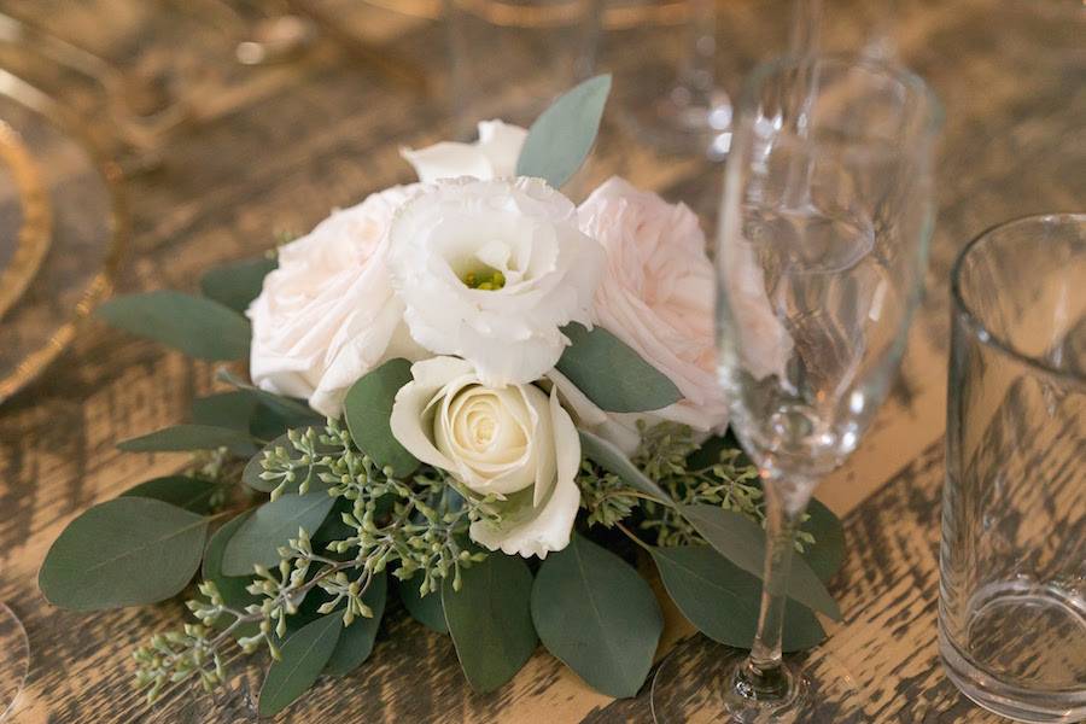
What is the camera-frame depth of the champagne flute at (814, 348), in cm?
68.3
